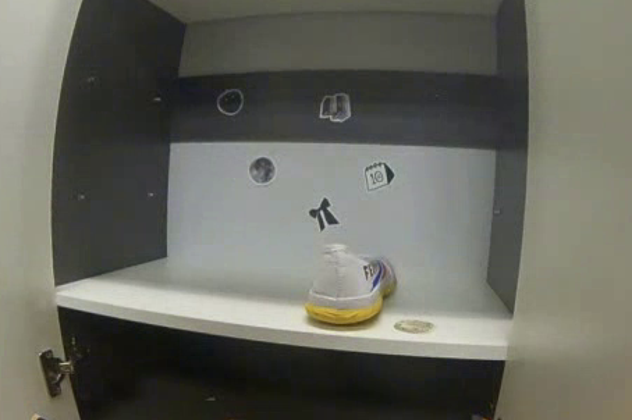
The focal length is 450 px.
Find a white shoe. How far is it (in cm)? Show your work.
Location: (354, 280)
Endpoints: (316, 278), (383, 297)
Span in pixels = √((383 − 316)² + (297 − 278)²) = 70 px
Real span ≈ 6.7 cm
Depth = focal length × real span / span in pixels = 450 × 6.7 / 70 = 43.1 cm
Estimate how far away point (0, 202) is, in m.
0.315
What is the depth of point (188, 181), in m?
0.646
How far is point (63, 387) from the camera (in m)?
0.397
